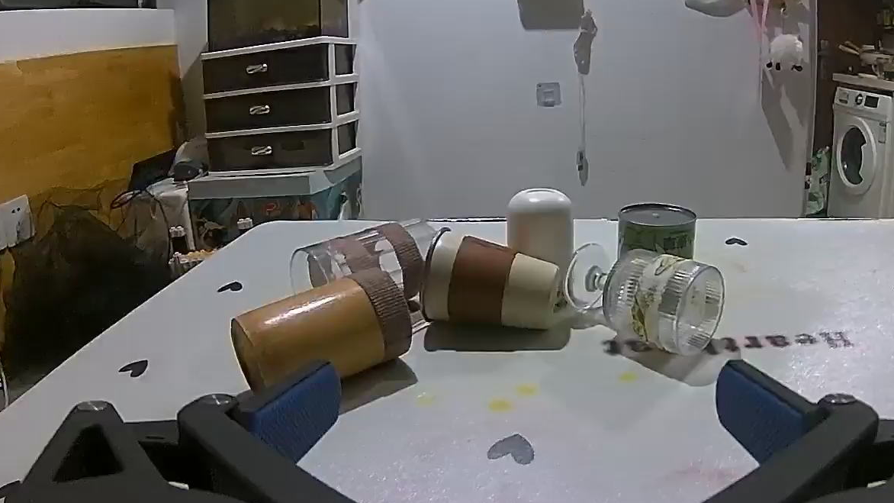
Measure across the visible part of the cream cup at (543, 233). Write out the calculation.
Actual span ≈ 6.0 cm
Endpoints: (506, 233), (573, 233)
Span in the image = 573 − 506 = 67 px
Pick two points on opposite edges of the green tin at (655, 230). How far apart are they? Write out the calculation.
Actual span ≈ 7.0 cm
Endpoints: (618, 230), (695, 231)
Span in the image = √((695 − 618)² + (231 − 230)²) = 77 px
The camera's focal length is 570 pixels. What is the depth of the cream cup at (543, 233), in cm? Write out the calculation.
Depth = focal length × actual span ÷ span in the image = 570 × 6.0 ÷ 67 = 51.0 cm
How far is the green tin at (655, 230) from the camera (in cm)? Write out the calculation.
Depth = focal length × actual span ÷ span in the image = 570 × 7.0 ÷ 77 = 51.8 cm
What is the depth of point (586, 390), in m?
0.396
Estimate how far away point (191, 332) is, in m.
0.471
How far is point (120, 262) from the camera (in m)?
0.815
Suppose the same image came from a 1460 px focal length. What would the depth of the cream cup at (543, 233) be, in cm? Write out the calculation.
Depth = focal length × actual span ÷ span in the image = 1460 × 6.0 ÷ 67 = 130.7 cm
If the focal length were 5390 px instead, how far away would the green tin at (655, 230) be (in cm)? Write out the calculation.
Depth = focal length × actual span ÷ span in the image = 5390 × 7.0 ÷ 77 = 490.0 cm
